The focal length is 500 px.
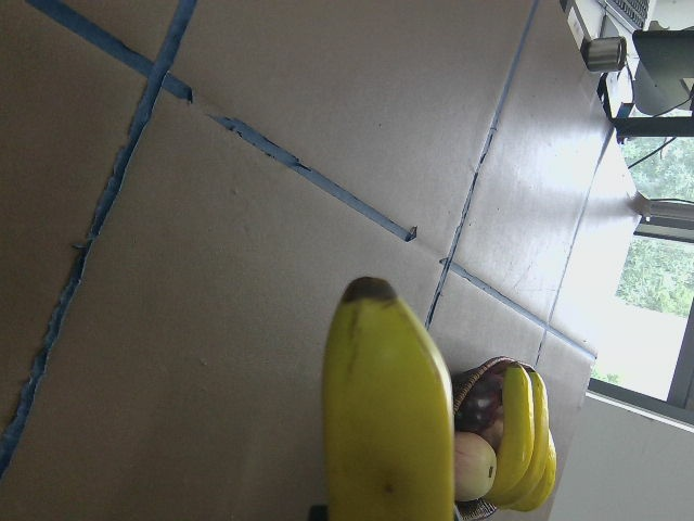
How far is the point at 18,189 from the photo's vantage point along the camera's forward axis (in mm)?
259

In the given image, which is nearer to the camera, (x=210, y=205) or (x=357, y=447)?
(x=357, y=447)

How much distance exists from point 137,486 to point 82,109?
9.70 inches

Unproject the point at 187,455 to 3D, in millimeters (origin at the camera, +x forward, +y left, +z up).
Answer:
(369, 118, -141)

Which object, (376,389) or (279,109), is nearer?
(376,389)

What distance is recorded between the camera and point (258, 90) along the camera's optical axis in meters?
0.356

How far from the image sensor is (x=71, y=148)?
0.899 ft

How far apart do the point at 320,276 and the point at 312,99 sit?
0.147 metres

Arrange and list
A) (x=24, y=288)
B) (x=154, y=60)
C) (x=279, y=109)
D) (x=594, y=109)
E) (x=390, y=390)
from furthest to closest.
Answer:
(x=594, y=109), (x=279, y=109), (x=154, y=60), (x=24, y=288), (x=390, y=390)

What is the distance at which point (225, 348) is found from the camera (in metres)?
0.377

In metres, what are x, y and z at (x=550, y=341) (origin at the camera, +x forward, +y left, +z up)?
(0.923, -0.371, -0.143)

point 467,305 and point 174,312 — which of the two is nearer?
point 174,312

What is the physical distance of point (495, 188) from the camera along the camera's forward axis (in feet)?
2.130

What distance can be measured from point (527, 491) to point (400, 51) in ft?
1.817

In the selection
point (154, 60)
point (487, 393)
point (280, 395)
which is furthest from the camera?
point (487, 393)

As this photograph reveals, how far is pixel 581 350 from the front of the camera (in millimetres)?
1091

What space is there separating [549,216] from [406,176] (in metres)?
0.403

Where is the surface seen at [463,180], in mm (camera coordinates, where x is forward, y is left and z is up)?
(588, -135, 96)

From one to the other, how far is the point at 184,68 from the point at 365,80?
173 mm

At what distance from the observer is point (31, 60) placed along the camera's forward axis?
9.94 inches

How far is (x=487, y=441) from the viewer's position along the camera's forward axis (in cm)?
62.7

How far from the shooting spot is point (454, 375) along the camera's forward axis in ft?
2.175

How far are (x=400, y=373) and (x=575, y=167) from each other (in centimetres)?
83.6
